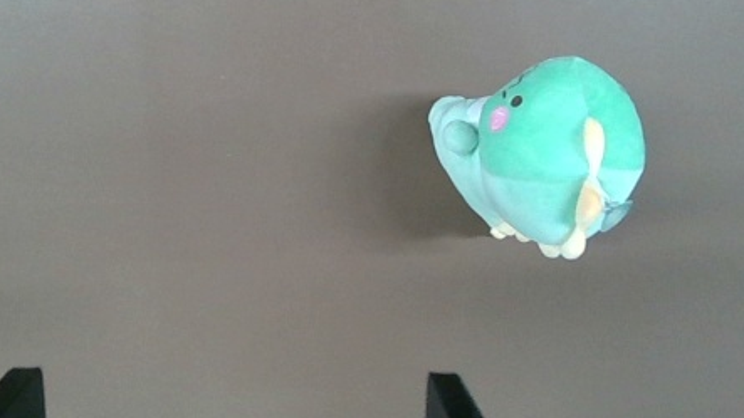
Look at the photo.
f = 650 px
**Give the lateral move that would center the gripper on the green dinosaur plush located at column 543, row 156.**
Right: 0.175 meters

**Estimate how much forward motion is left before the fingertips draw even with the green dinosaur plush located at column 543, row 156.**
0.246 meters

